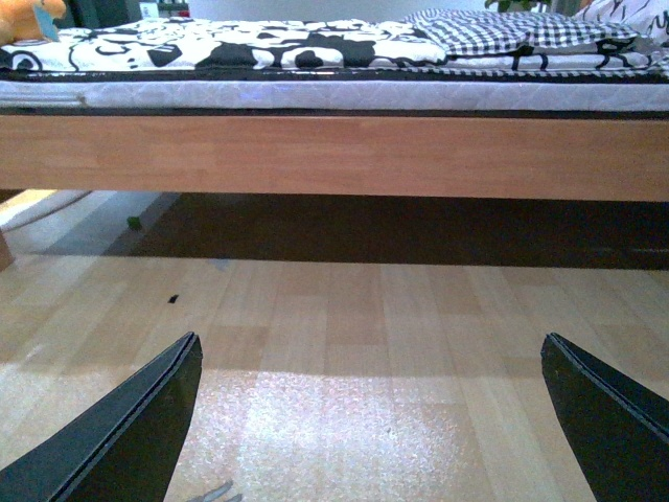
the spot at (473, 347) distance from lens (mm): 885
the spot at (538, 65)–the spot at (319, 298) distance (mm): 694
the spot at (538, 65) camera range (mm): 835
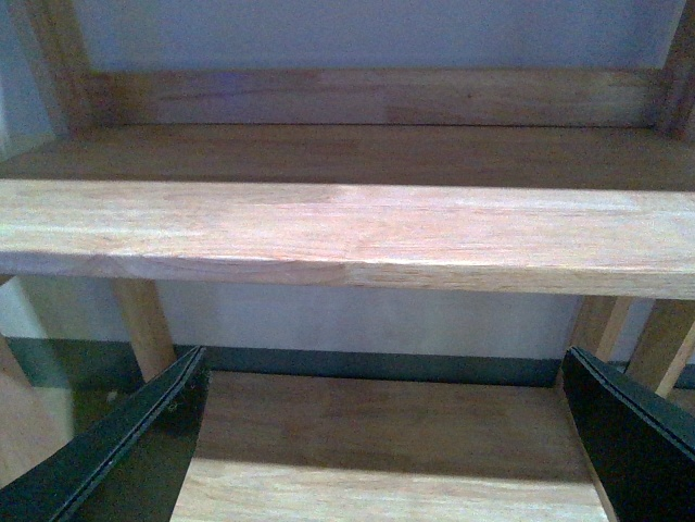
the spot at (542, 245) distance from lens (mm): 245
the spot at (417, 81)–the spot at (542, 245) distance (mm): 273
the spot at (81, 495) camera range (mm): 61
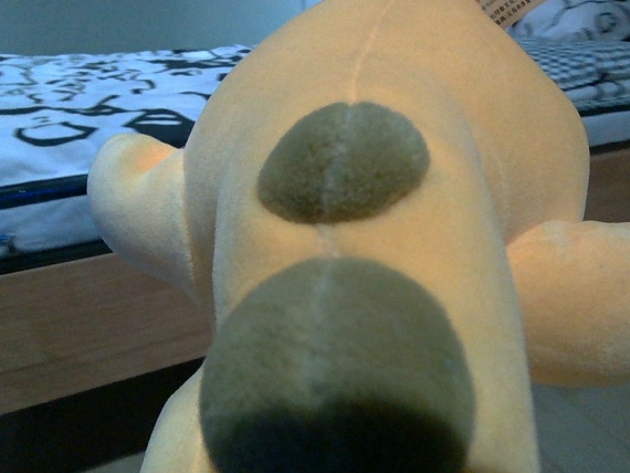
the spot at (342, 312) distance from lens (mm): 71
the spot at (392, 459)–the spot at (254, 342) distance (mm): 28
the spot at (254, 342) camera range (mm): 74
